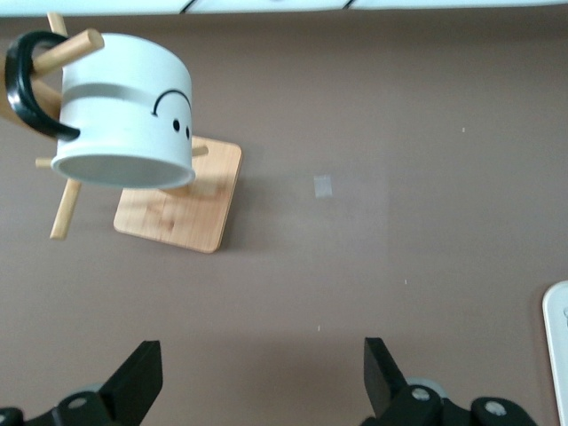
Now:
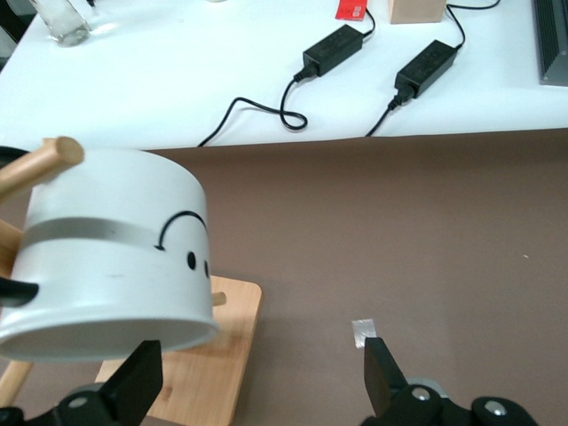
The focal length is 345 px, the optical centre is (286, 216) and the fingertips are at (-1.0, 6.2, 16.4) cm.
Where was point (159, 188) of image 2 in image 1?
[155, 70]
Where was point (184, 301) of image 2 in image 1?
[171, 151]
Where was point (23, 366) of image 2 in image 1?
[76, 185]
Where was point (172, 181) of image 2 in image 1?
[164, 65]
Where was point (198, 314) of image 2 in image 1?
[181, 161]
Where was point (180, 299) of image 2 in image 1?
[169, 150]
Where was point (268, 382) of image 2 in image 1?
[246, 221]
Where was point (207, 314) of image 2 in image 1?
[188, 163]
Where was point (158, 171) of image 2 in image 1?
[154, 57]
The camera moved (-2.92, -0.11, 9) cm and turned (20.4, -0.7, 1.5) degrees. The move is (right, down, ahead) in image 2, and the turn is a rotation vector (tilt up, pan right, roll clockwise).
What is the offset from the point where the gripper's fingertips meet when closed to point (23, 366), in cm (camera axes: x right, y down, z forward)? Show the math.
In image 1: (76, 185)
Lens distortion: small
With the camera's turn undone = (76, 185) rotated by (-20.4, 0.7, -1.5) degrees = (75, 316)
Shift in x = 75 - 23 = 52 px
Pixels from centre = 75 - 286 = -211 px
Depth = (focal length · move right - pixels from centre · move ahead) / shift = (345 · (-2.92) - (-211) · 9) / 52 = (-1007.4 - (-1899)) / 52 = 891.6 / 52 = 17.1 cm
Right of the camera ≈ -13.2 cm
Down from the camera ≈ 7.5 cm
Offset = (right, down, depth) - fingertips = (-13.2, 7.5, 17.1) - (-1.0, 6.2, 16.4) = (-12.2, 1.3, 0.7) cm
Between the fingers? no
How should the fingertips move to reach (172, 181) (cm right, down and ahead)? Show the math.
In image 1: (164, 65)
Lens distortion: small, but the parallax is too slight for a reliable depth
Depth by eye ≈ 16.8 cm
Right of the camera = (x - centre x) · depth / focal length = (172 - 286) · 16.8 / 345 = -5.6 cm
Down from the camera = (y - centre y) · depth / focal length = (181 - 216) · 16.8 / 345 = -1.7 cm
Offset = (right, down, depth) - fingertips = (-5.6, -1.7, 16.8) - (-1.0, 6.2, 16.4) = (-4.6, -7.9, 0.4) cm
Between the fingers? no
